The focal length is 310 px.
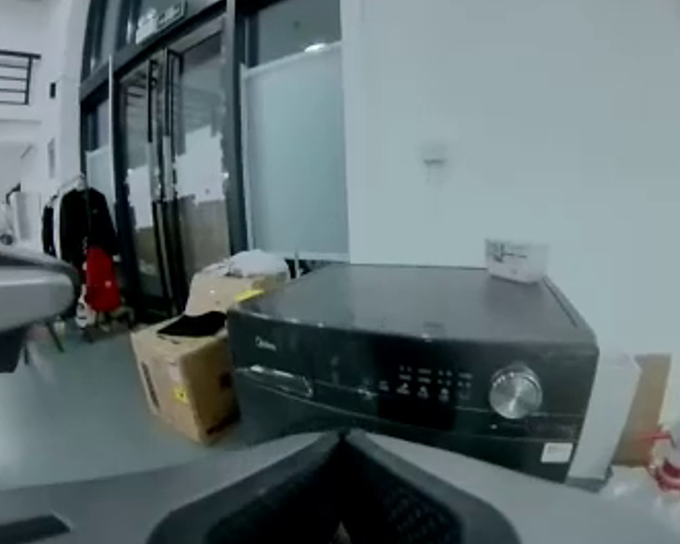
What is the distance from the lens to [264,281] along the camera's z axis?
1630 millimetres

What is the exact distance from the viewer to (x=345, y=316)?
47.5cm

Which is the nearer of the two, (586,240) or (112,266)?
(586,240)

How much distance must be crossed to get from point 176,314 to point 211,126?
1.585 m

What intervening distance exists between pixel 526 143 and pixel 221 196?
1.895 meters

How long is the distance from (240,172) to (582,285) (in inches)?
78.84

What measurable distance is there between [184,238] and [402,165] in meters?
1.925

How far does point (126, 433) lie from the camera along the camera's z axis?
4.237ft

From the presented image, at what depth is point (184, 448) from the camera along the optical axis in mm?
1225

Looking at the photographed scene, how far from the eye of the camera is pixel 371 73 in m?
1.205

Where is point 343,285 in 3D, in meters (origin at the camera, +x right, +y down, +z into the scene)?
(0.007, 0.030, 0.683)

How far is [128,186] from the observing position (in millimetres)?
2532

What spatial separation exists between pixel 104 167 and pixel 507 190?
11.244ft

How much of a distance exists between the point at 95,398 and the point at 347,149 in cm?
204.1

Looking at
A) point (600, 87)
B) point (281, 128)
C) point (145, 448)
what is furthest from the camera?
point (281, 128)

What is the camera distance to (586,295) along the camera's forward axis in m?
0.990

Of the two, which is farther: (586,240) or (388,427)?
(586,240)

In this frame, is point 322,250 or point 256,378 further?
point 322,250

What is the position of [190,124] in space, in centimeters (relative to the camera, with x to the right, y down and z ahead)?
(-114.2, -112.5, 213.3)

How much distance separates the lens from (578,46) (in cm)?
82.5

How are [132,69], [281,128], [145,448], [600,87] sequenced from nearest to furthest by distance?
[600,87], [145,448], [281,128], [132,69]

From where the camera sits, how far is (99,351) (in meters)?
2.178

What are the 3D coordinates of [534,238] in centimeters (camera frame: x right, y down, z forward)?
(73.8, -13.4, 105.3)
